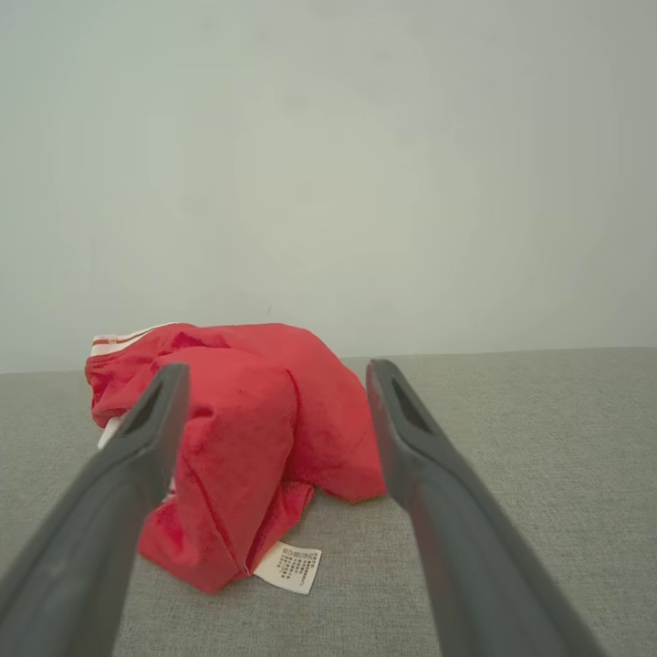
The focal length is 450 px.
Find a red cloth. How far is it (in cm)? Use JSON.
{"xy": [278, 432], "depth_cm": 22.8}
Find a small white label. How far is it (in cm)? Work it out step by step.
Position in the image: (286, 568)
Edge pixels: (263, 557), (315, 573)
Apparent size = sqrt((315 - 263)**2 + (573 - 557)**2) = 54 px
Actual size ~ 3.0 cm
Distance = focal length * actual size / apparent size = 450 * 3.0 / 54 = 25.0 cm
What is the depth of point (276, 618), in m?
0.215
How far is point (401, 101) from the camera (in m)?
0.562
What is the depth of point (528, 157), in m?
0.563
